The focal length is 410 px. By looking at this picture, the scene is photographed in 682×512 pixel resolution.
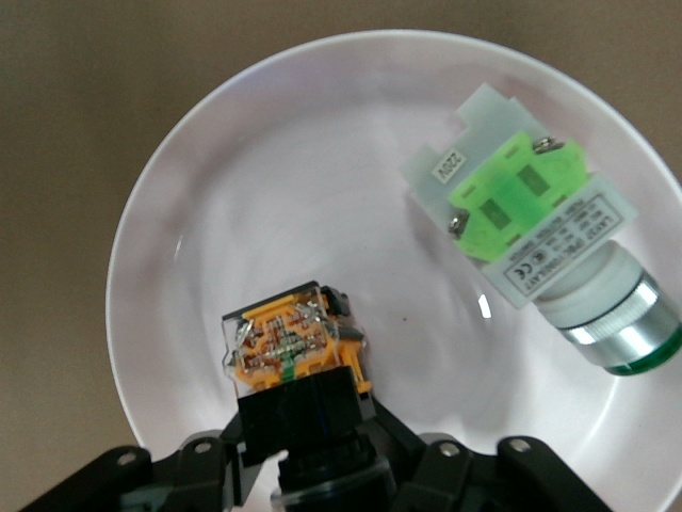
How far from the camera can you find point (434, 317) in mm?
137

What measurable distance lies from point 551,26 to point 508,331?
0.093 metres

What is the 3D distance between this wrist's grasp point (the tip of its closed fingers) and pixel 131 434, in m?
0.079

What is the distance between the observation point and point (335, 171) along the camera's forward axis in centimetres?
13.4

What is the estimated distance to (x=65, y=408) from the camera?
17.5cm

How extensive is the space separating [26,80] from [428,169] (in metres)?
0.154

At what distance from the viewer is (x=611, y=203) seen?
0.096 metres

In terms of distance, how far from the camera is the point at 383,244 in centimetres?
13.6

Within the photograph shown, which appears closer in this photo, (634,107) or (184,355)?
(634,107)

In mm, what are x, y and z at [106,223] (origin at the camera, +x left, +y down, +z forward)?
(91, -13, 157)

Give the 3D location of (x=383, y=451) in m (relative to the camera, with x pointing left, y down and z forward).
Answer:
(-0.011, 0.053, 0.112)

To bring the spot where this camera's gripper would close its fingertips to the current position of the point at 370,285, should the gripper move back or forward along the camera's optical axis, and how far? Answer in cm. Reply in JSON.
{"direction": "back", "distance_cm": 2.5}

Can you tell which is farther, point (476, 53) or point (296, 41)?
point (296, 41)

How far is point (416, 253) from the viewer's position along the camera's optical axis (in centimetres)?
13.5

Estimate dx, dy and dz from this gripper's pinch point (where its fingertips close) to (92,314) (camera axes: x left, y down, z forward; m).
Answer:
(0.090, -0.037, 0.001)

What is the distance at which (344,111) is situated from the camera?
12.8cm

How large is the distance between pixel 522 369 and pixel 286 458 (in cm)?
8.0

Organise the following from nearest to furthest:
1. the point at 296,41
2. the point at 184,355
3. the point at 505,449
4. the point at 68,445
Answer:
the point at 505,449 → the point at 296,41 → the point at 184,355 → the point at 68,445

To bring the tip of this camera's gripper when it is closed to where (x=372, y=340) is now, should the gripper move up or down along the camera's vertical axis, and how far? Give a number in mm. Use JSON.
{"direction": "up", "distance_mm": 31}

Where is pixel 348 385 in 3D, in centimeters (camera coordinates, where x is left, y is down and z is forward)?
(-0.1, 3.4, 11.0)

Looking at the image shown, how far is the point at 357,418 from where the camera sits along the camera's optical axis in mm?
107

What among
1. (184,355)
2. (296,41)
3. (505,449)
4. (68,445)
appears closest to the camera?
(505,449)

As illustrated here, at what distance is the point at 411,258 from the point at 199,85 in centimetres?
9.4

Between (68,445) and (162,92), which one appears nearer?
(162,92)

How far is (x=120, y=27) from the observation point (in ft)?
0.471

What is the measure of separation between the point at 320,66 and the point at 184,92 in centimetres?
5.4
